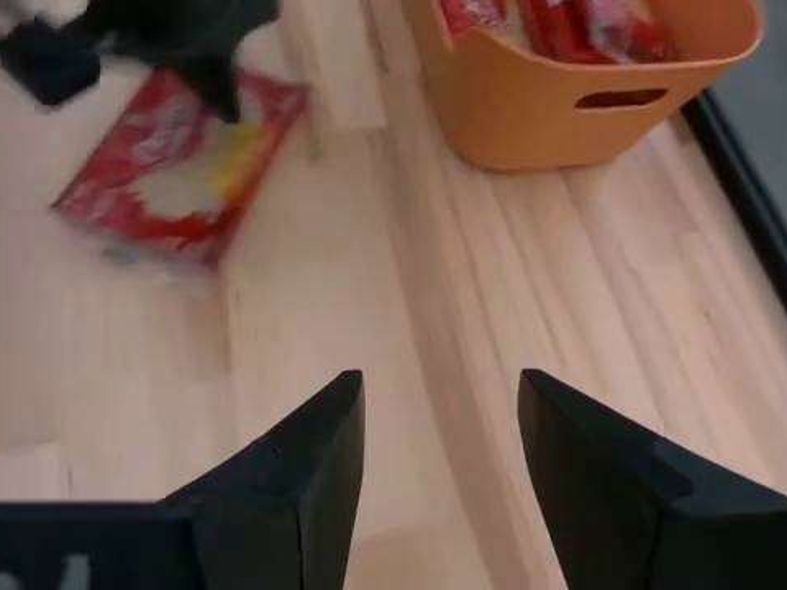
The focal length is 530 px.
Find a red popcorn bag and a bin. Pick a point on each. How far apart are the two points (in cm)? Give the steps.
Red popcorn bag: at (163, 187), depth ≈ 33.4 cm
Bin: at (505, 92), depth ≈ 30.4 cm
Gap in the image plane ≈ 21.5 cm
Depth gap = 33.4 - 30.4 = 3.0 cm
Distance = sqrt(gap in the image plane^2 + depth gap^2) = sqrt(21.5^2 + 3.0^2) = 21.7 cm
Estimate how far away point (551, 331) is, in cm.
34.8
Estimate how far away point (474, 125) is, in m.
0.349
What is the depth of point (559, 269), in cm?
36.8
